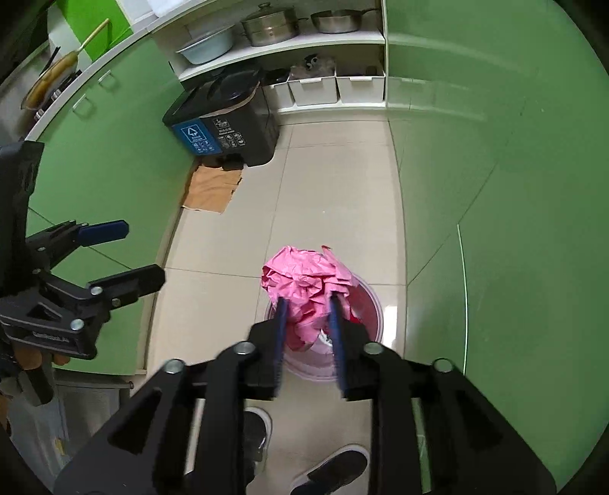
Of the pink paper wad at pixel x=304, y=274 and the spot at pixel x=329, y=88, the camera is farther from the spot at pixel x=329, y=88.
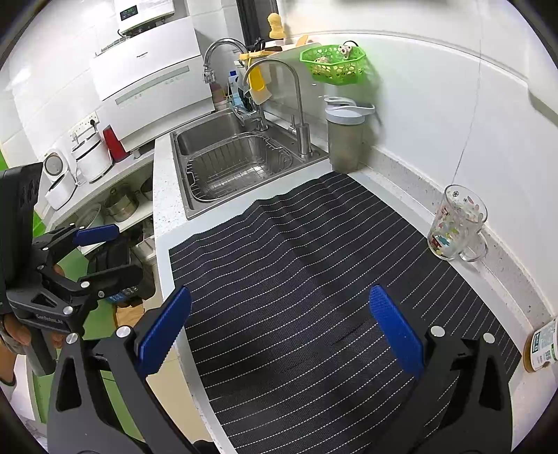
Of the mat at pixel x=314, y=279 and the spot at pixel x=320, y=199, the camera is farther from the spot at pixel x=320, y=199.
